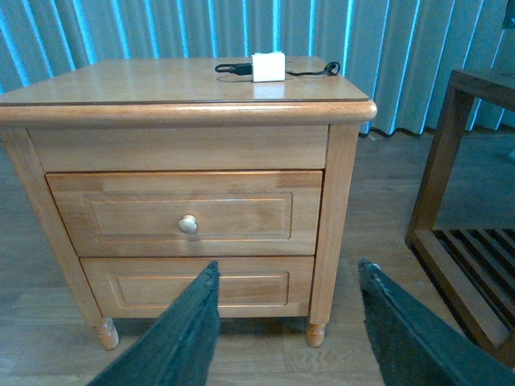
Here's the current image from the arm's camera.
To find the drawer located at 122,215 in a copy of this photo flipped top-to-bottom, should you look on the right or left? left
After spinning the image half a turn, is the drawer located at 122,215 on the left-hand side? no
